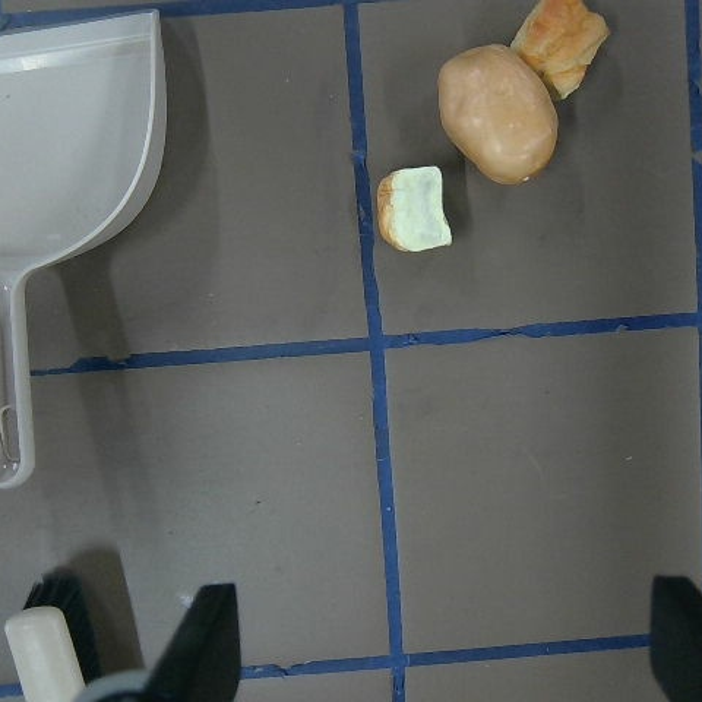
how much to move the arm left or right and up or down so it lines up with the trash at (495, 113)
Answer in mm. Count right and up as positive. [+52, +173]
